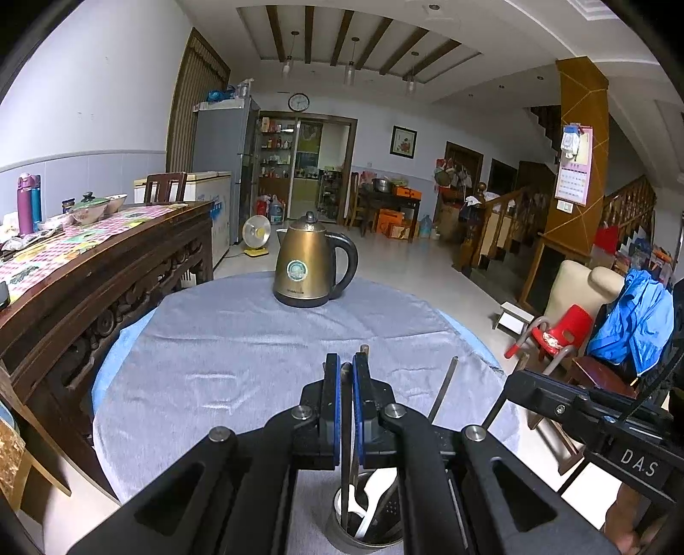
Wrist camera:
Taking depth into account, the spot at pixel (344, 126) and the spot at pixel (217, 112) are 2.7m apart.
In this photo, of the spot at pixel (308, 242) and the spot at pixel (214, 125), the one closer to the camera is the spot at pixel (308, 242).
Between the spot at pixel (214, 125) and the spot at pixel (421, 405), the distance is 3.2m.
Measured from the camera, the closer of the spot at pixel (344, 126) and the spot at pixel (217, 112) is the spot at pixel (217, 112).
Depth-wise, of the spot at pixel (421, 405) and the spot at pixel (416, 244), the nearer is the spot at pixel (421, 405).
